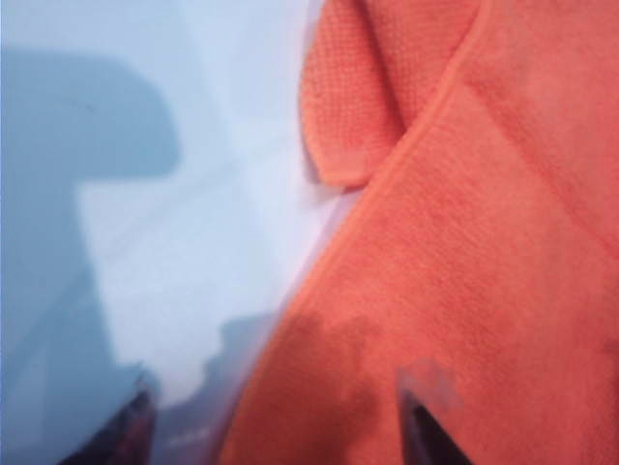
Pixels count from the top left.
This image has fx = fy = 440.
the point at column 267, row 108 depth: 118 millimeters
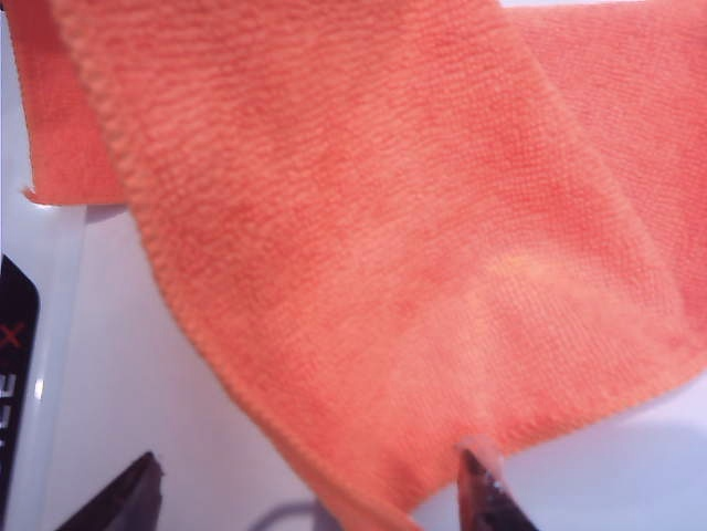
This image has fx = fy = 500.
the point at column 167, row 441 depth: 186 millimeters
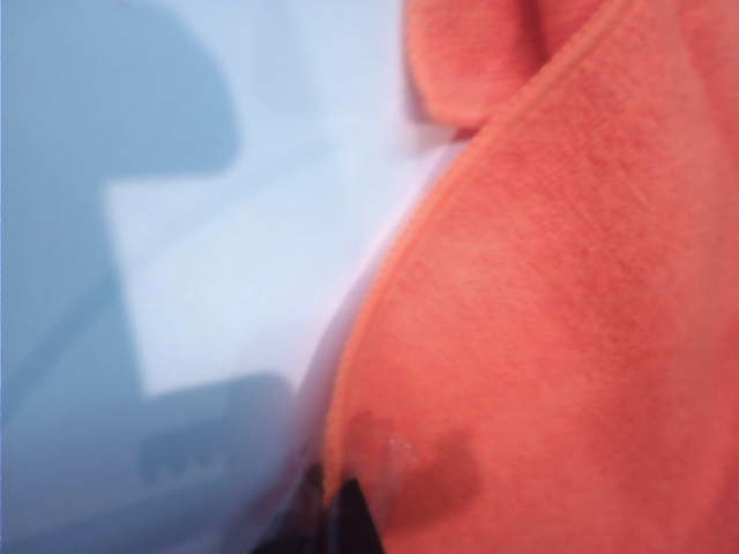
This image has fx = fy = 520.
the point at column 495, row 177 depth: 106 millimeters
